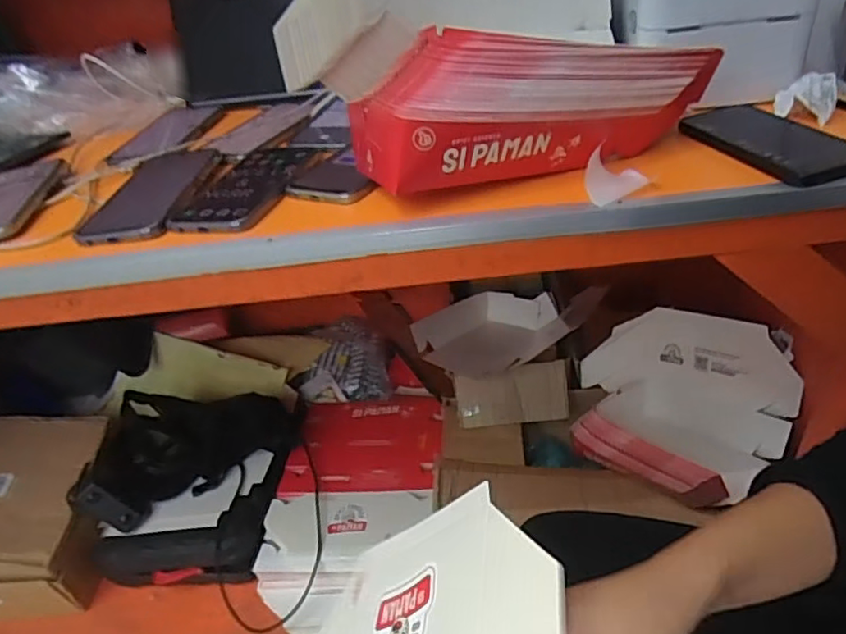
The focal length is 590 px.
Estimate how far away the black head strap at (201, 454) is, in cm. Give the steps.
Opposite edges: (85, 516), (300, 401)
Actual size ≈ 43.1 cm
Size in the image = √((300 − 85)² + (516 − 401)²) = 244 px
Distance = focal length × actual size ÷ size in the image = 590 × 43.1 ÷ 244 = 104.2 cm
